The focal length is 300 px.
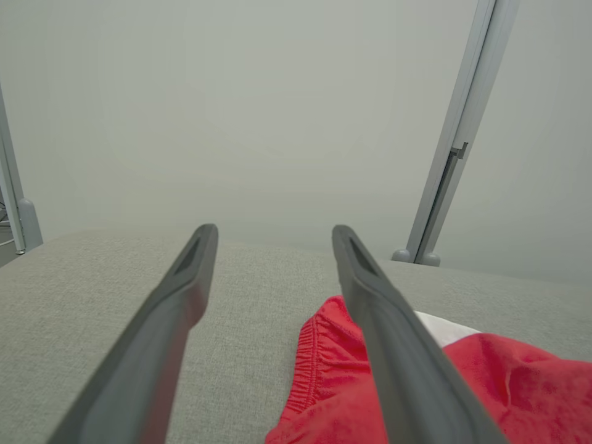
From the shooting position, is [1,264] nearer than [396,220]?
No

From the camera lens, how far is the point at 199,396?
21.4cm

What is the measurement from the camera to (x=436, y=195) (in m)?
0.687

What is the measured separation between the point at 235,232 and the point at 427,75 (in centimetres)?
53.4

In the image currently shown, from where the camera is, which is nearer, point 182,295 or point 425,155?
point 182,295

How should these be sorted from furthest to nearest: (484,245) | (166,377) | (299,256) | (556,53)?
(484,245) → (556,53) → (299,256) → (166,377)

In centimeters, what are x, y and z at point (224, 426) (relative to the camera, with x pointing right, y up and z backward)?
(-4.7, -13.6, -19.9)

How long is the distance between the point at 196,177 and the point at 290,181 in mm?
219

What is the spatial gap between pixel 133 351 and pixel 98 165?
79.1cm

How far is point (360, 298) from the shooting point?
8.1 centimetres

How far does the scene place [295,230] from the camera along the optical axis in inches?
28.66

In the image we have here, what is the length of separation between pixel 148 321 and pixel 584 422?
21.2 centimetres

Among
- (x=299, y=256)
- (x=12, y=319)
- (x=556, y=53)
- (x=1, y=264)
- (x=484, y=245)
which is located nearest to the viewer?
(x=12, y=319)

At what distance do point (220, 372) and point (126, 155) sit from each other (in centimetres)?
62.1

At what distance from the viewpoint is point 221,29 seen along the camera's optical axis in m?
0.561

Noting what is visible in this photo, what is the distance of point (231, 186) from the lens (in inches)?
27.31

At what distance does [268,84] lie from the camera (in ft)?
1.959

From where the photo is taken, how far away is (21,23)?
571mm

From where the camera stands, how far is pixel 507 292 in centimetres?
39.3

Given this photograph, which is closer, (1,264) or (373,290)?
(373,290)

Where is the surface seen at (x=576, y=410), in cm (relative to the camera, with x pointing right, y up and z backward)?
(14.4, -9.7, -15.3)

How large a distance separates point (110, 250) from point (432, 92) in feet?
2.031

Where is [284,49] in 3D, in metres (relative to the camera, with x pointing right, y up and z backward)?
(-0.022, 0.334, -0.568)
